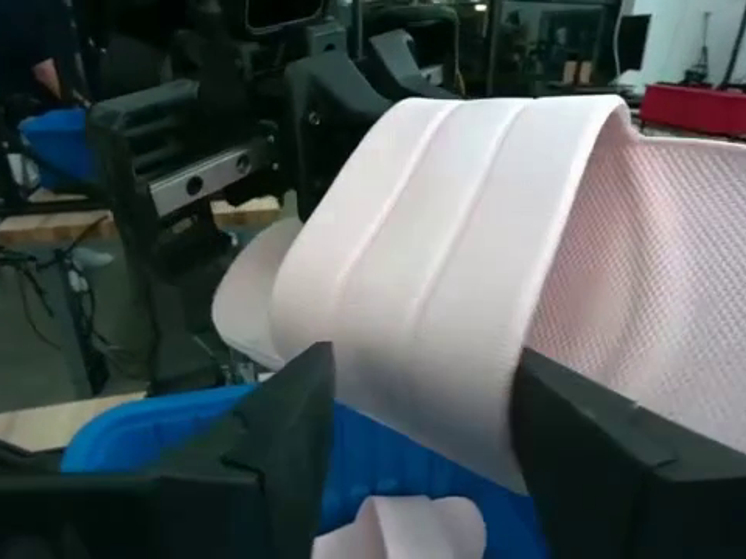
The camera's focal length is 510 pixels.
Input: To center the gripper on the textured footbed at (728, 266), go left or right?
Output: Right
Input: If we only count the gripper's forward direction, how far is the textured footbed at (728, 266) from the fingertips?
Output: 1.6 cm
